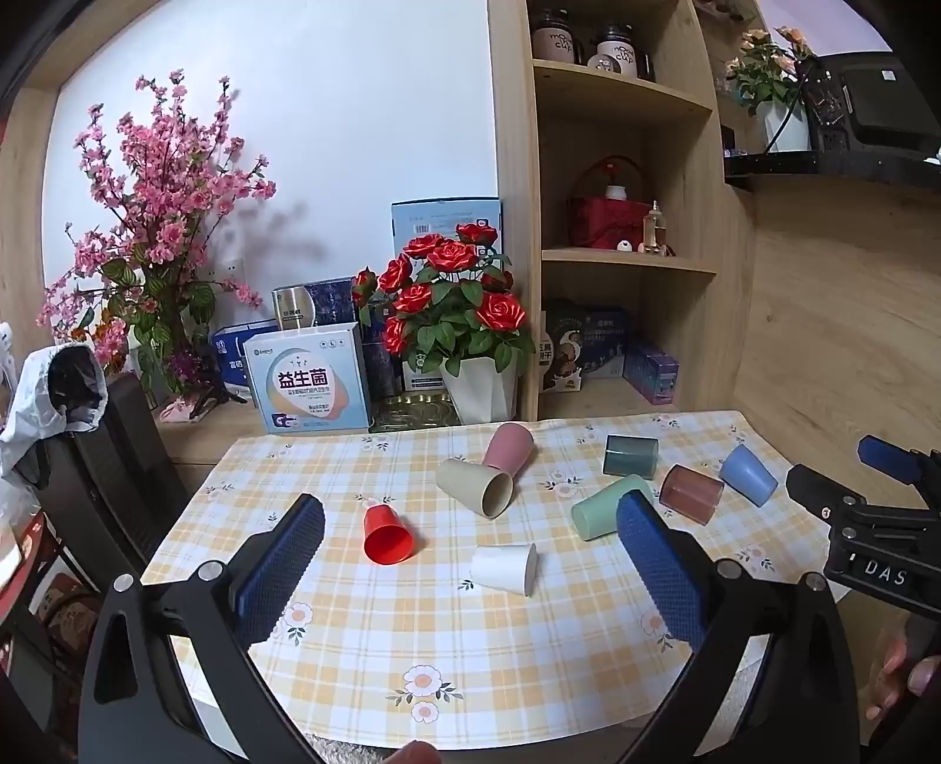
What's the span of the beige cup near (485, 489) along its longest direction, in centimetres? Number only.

11.9

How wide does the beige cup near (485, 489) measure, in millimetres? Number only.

62

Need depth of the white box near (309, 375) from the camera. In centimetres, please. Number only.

74.4

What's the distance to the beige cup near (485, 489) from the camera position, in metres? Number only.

0.474

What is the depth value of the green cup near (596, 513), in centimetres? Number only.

43.2

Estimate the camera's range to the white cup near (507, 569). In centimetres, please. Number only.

36.2

